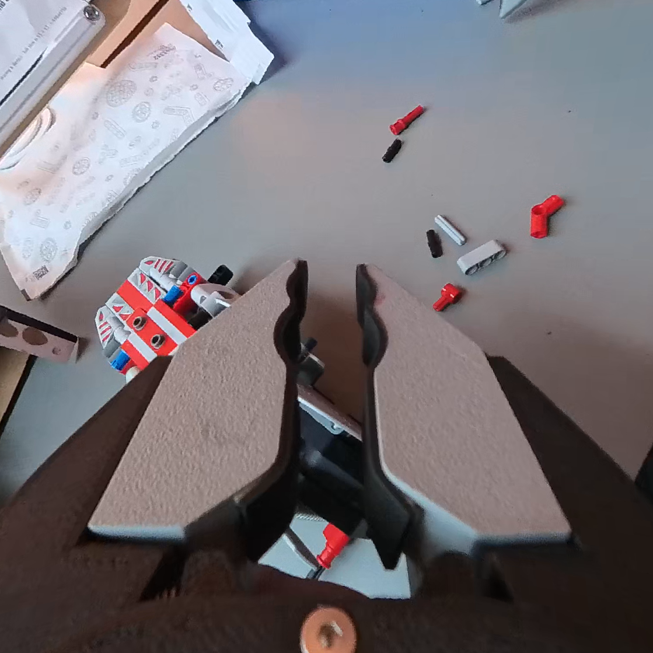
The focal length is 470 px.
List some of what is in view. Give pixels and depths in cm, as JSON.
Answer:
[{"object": "torn paper bag", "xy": [113, 145], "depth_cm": 40.1}, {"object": "black pin", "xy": [391, 151], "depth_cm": 29.1}, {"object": "red pin", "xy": [406, 119], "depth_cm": 29.7}, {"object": "red angled connector", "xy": [545, 216], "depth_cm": 23.0}, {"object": "wooden board", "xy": [115, 10], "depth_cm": 41.7}, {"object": "grey table", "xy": [562, 90], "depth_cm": 26.6}]

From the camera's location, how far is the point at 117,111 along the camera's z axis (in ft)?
1.344

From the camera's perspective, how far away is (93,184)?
0.392 m

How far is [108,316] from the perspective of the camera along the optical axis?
231 millimetres

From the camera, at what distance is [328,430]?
169 mm

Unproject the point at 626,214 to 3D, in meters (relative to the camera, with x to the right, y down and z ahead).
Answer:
(0.145, -0.054, 0.223)

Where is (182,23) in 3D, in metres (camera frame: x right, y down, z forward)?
(-0.151, -0.319, 0.485)

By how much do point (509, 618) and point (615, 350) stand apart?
0.601ft

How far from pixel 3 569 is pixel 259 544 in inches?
1.33

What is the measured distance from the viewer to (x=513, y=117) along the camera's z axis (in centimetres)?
27.2

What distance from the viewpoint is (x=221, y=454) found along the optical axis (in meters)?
0.076

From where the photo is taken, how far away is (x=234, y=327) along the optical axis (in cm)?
10.3

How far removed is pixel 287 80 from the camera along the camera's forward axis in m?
0.372
